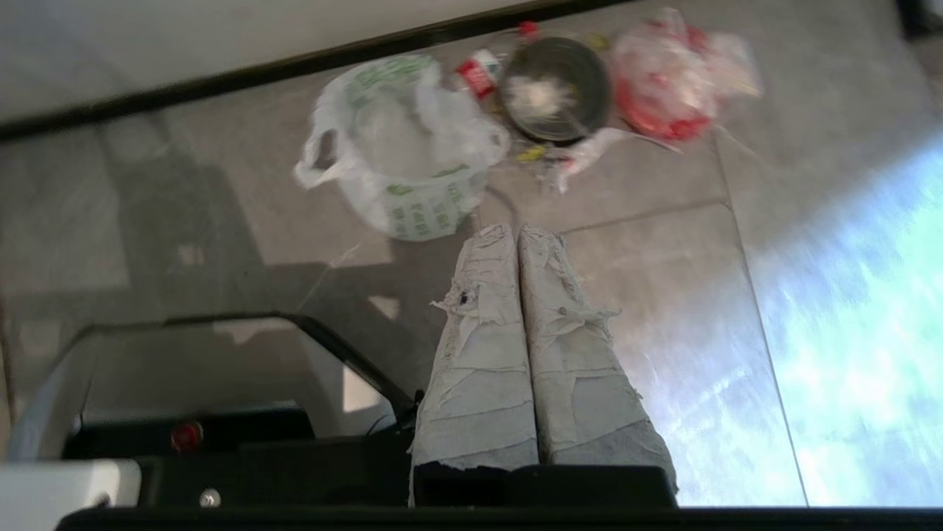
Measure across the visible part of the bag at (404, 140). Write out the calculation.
True size ≈ 21.0 cm
Edges: (360, 215), (439, 82)
Apparent size = √((439 - 360)² + (215 - 82)²) = 155 px
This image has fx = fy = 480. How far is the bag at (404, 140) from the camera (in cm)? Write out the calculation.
Depth = focal length · true size / apparent size = 480 · 21.0 / 155 = 65.0 cm
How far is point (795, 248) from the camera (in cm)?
76.4
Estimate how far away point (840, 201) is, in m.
0.77
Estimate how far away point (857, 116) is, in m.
0.78
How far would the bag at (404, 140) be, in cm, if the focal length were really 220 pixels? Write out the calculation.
Depth = focal length · true size / apparent size = 220 · 21.0 / 155 = 29.8 cm
